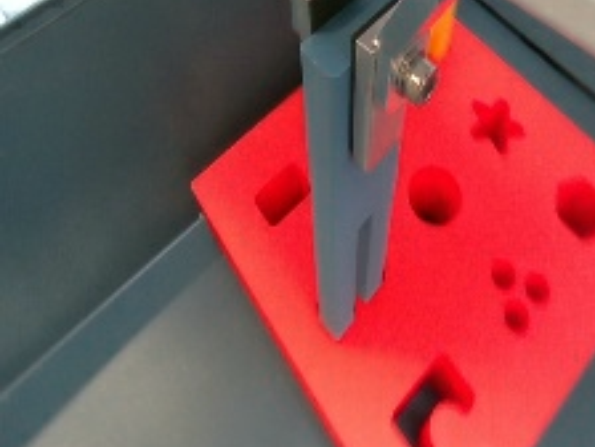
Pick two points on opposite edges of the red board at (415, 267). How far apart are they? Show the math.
True size ~ 22.8 cm
Edges: (305, 389), (558, 113)
Size in pixels = sqrt((558 - 305)**2 + (389 - 113)**2) = 374 px
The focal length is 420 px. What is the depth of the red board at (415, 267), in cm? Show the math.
Depth = focal length * true size / size in pixels = 420 * 22.8 / 374 = 25.6 cm
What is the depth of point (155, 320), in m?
0.300
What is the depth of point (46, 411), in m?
0.277
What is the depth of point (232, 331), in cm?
29.5
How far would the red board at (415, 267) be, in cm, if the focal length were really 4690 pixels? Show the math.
Depth = focal length * true size / size in pixels = 4690 * 22.8 / 374 = 285.9 cm
